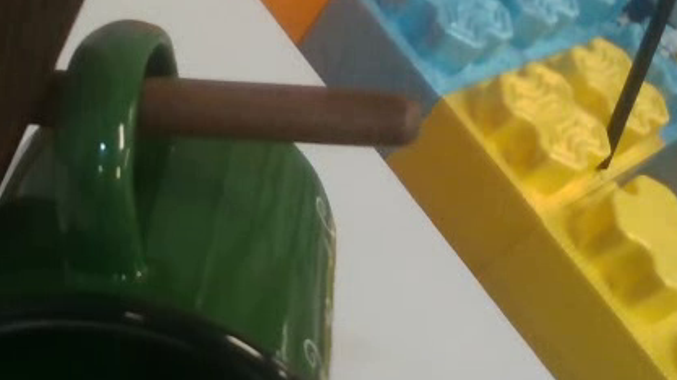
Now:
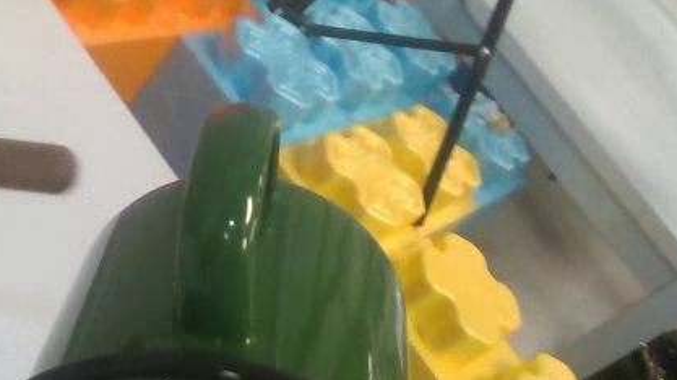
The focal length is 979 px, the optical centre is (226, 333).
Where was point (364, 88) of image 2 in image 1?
[538, 23]
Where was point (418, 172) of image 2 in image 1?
[601, 111]
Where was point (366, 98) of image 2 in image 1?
[539, 33]
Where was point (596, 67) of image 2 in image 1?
out of view
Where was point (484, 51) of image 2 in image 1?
out of view
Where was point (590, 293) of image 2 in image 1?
out of view
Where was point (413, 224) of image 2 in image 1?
[597, 168]
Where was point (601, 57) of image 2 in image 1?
out of view
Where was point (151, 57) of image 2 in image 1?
[313, 4]
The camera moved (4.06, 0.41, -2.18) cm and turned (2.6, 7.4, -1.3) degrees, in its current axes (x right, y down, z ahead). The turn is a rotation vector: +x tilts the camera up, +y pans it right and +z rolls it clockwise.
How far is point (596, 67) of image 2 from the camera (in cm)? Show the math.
Same point in image 1: out of view, so can't triangulate
Depth ≈ 143.1 cm
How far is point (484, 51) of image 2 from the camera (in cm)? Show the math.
Same point in image 1: out of view, so can't triangulate
Depth ≈ 95.7 cm
